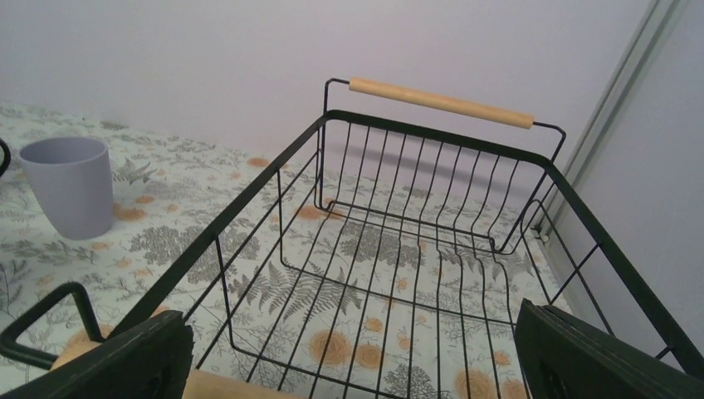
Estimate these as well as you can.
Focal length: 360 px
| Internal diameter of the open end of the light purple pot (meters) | 0.071 m |
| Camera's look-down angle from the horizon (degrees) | 31 deg |
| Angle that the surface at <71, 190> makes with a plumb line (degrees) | 8 deg |
